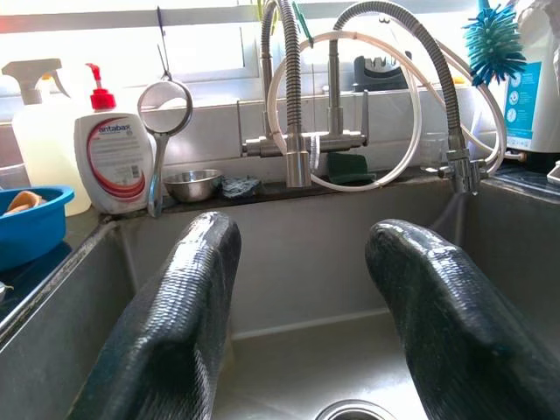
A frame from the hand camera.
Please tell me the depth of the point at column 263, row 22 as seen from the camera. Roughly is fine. approximately 45 cm
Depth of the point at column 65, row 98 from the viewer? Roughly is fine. approximately 45 cm
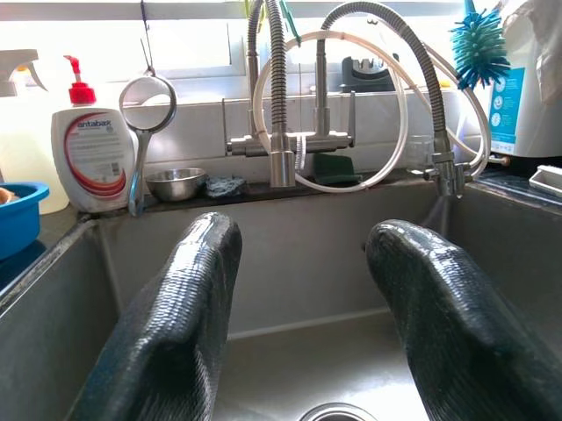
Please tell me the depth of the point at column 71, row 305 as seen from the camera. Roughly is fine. approximately 35 cm
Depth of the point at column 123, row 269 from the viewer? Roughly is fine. approximately 47 cm
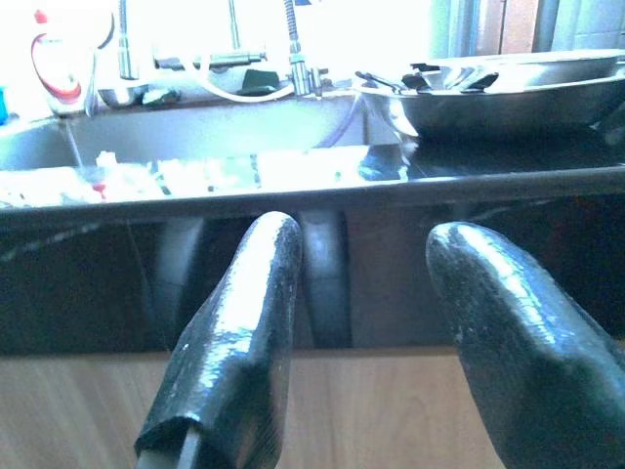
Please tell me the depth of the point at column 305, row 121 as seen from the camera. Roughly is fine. approximately 65 cm
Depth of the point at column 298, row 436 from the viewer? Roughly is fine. approximately 31 cm
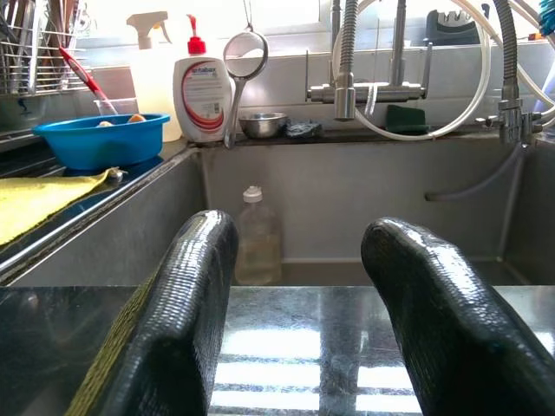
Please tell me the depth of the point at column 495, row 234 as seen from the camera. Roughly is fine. approximately 59 cm
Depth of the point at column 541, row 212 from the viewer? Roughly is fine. approximately 50 cm
